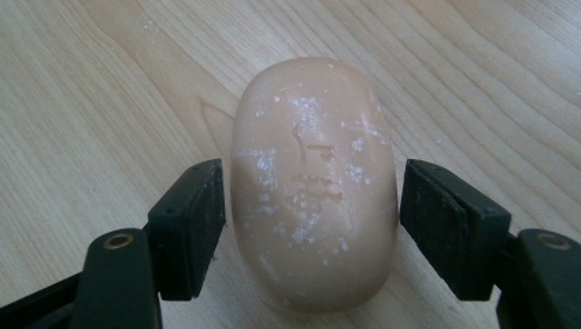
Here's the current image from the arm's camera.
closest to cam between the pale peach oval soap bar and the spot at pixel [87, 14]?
The pale peach oval soap bar
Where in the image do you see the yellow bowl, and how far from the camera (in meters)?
This photo doesn't show any yellow bowl.
